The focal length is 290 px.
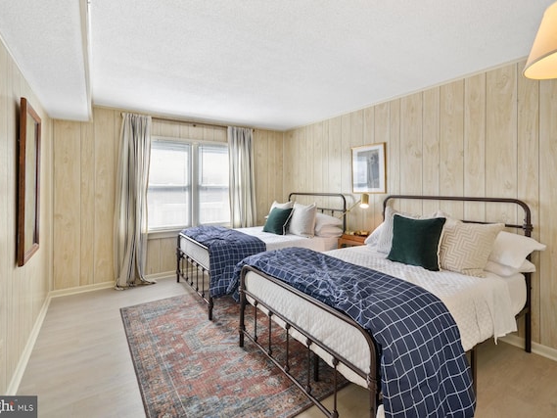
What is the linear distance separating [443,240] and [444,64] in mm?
1565

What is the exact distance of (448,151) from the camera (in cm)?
292

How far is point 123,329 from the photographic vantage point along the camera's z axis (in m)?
2.81

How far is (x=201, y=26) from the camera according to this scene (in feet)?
6.59

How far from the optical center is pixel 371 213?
378 centimetres

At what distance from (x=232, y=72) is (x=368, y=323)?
2.48 m

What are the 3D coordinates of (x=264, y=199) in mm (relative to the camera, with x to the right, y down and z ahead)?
(-251, -182, 5337)

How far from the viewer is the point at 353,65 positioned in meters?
2.57

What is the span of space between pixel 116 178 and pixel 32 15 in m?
2.72

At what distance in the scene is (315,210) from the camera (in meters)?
4.00

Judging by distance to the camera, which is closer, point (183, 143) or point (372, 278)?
point (372, 278)

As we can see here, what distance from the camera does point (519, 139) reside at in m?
2.45

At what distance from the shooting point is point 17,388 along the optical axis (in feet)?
6.49

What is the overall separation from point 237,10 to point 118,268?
3588 mm

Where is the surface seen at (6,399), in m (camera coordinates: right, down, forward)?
(-1.55, 1.09, 1.66)

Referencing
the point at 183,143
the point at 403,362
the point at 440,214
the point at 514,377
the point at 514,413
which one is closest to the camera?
the point at 403,362

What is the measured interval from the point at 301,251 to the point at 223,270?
2.98ft

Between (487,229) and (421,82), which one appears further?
(421,82)

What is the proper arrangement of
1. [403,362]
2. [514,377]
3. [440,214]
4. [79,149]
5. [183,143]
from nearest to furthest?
[403,362] < [514,377] < [440,214] < [79,149] < [183,143]

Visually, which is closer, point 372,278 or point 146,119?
point 372,278

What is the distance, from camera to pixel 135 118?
4.05m

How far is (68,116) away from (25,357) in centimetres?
268

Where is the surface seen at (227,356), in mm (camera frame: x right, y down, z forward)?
(-410, 1196, 2325)
